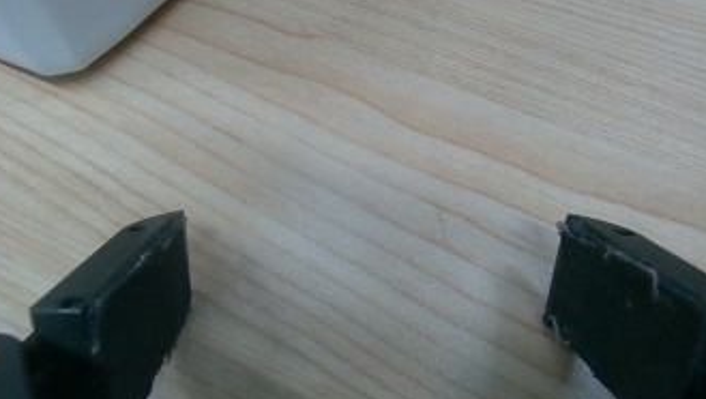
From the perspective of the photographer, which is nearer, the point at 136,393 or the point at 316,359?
the point at 136,393

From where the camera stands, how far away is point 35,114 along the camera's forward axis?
12.4 cm

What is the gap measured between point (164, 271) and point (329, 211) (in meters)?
0.047

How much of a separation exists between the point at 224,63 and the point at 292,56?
0.067ft

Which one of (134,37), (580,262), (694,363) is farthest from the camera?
(134,37)

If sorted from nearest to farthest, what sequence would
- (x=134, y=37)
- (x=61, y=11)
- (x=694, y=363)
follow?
(x=694, y=363) → (x=61, y=11) → (x=134, y=37)

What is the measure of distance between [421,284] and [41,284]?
8.6 centimetres

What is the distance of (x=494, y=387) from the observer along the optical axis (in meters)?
0.095

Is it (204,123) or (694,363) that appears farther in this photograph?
(204,123)

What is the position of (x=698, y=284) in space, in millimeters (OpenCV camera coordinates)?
(47, 12, 66)

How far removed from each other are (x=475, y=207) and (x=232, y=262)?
0.197 feet

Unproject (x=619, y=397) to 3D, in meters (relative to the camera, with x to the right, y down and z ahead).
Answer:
(0.042, 0.032, 0.075)

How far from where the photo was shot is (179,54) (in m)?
0.138

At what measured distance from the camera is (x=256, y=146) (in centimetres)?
12.2

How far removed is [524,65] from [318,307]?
9.5 centimetres

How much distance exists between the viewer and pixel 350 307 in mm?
102

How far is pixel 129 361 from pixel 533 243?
90 millimetres

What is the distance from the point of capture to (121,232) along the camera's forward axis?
7.7 cm

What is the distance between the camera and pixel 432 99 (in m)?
0.134

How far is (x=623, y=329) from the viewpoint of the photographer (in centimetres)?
7.4

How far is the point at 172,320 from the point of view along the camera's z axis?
0.079 metres

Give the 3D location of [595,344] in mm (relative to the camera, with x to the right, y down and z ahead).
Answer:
(41, 25, 80)
